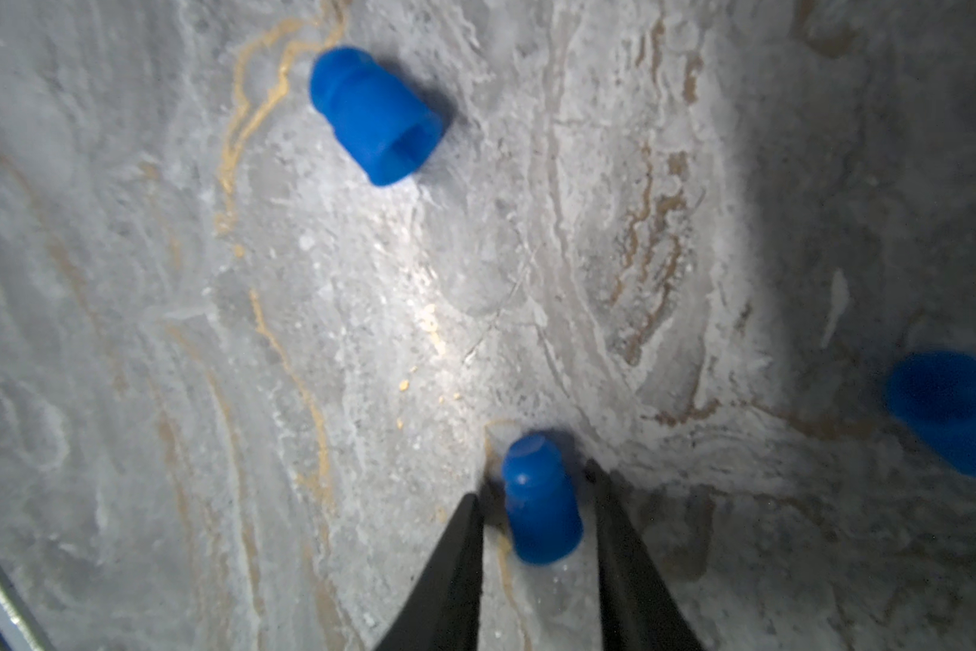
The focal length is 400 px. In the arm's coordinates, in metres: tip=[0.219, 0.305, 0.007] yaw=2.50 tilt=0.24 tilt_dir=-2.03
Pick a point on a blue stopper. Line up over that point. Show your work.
Blue stopper: at (388, 128)
Spot straight below the gripper: (547, 521)
Offset right in the picture: about -0.026 m
Offset up in the picture: about 0.079 m
Picture right, in the arm's axes = (cos(yaw), sin(yaw)) = (cos(2.50), sin(2.50)) = (-0.801, 0.598)
Picture up, in the arm's axes = (-sin(yaw), cos(yaw)) = (-0.598, -0.801)
Move = offset right * picture right + offset up * picture up = -0.026 * (-0.801, 0.598) + 0.079 * (-0.598, -0.801) = (-0.026, -0.079) m
New position = tip + move = (0.219, 0.305) + (-0.026, -0.079) = (0.193, 0.226) m
Length of the move = sqrt((-0.026)^2 + (-0.079)^2) = 0.083 m
Lined up before moving (within 0.02 m)? 0.083 >= 0.02, so no
